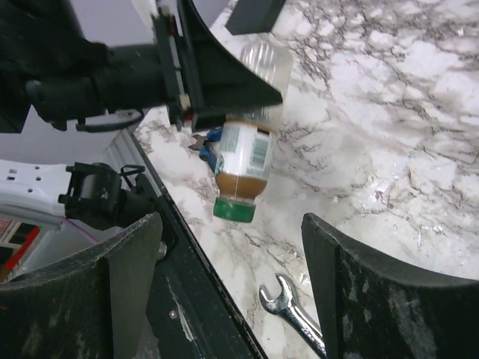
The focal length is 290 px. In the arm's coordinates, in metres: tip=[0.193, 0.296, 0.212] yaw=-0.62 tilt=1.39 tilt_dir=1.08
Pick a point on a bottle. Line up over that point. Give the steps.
Bottle: pixel (248, 136)
Going straight down, the gripper lands at: (352, 275)
Gap right in the image: about -0.031 m
Gap up in the image: about 0.106 m
Image right, in the arm's axes = (cos(yaw), sin(yaw)) = (cos(-0.62), sin(-0.62)) = (0.814, -0.581)
Image up, in the arm's axes = (-sin(yaw), cos(yaw)) = (0.581, 0.814)
Move = gap right * image right + gap up * image up = -0.031 * (0.814, -0.581) + 0.106 * (0.581, 0.814) = (0.036, 0.104) m
New position = tip + move = (0.193, 0.296) + (0.036, 0.104) = (0.229, 0.400) m
Distance to move = sqrt(0.036^2 + 0.104^2) = 0.110 m
Lined up before moving (within 0.02 m)? 0.110 >= 0.02, so no
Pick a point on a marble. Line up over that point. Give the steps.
Marble: pixel (376, 149)
Going straight down, the gripper lands at: (352, 275)
Gap right in the image: about 0.052 m
Gap up in the image: about 0.127 m
Image right, in the arm's axes = (cos(yaw), sin(yaw)) = (cos(-0.62), sin(-0.62)) = (0.814, -0.581)
Image up, in the arm's axes = (-sin(yaw), cos(yaw)) = (0.581, 0.814)
Move = gap right * image right + gap up * image up = 0.052 * (0.814, -0.581) + 0.127 * (0.581, 0.814) = (0.116, 0.073) m
New position = tip + move = (0.193, 0.296) + (0.116, 0.073) = (0.309, 0.369) m
Distance to move = sqrt(0.116^2 + 0.073^2) = 0.137 m
Lined up before moving (within 0.02 m)? 0.137 >= 0.02, so no
